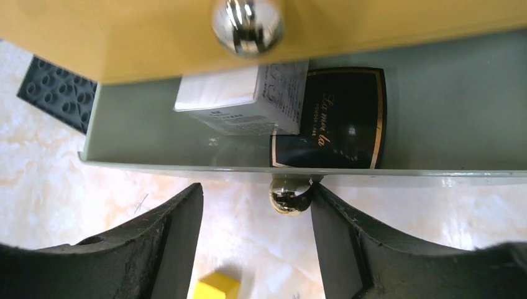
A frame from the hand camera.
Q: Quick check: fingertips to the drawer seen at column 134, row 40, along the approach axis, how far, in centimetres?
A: 1.9 cm
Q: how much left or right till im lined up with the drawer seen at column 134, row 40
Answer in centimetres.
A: 4.6 cm left
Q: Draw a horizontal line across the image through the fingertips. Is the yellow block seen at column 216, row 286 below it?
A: yes
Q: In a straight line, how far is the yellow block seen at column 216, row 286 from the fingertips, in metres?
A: 0.094 m
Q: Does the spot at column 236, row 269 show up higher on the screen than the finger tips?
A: no
